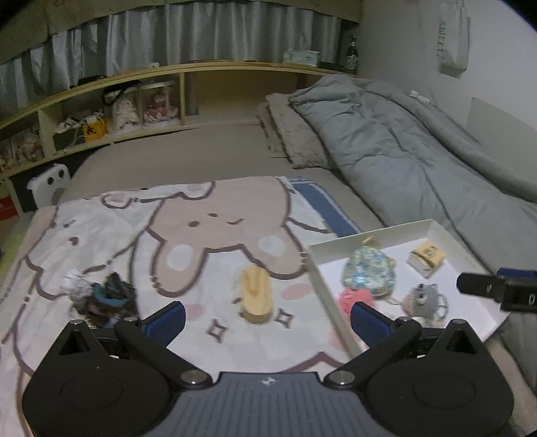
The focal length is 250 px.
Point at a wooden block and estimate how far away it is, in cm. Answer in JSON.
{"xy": [256, 296], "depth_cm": 35.6}
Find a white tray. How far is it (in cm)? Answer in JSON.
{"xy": [440, 229], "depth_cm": 44.2}
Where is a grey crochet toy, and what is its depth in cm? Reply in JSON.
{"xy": [425, 299], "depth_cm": 30.4}
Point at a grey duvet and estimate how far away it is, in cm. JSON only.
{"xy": [420, 151], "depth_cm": 58.7}
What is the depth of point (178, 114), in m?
0.983
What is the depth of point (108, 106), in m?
0.819
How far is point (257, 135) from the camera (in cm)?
97.0
